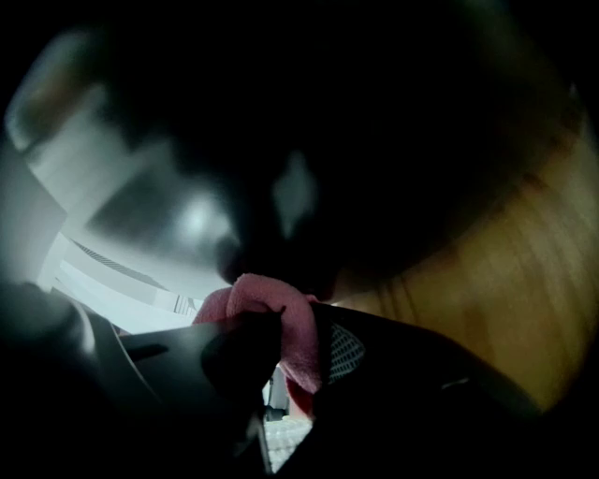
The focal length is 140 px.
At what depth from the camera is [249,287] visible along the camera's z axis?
94 mm

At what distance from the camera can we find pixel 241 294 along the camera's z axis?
3.63 inches

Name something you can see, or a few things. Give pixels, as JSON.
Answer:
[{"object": "wooden counter", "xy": [504, 280]}, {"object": "pink cloth", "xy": [299, 329]}, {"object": "mini fridge", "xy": [309, 141]}]

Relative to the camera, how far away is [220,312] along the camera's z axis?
0.087 metres

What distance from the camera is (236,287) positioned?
0.307ft
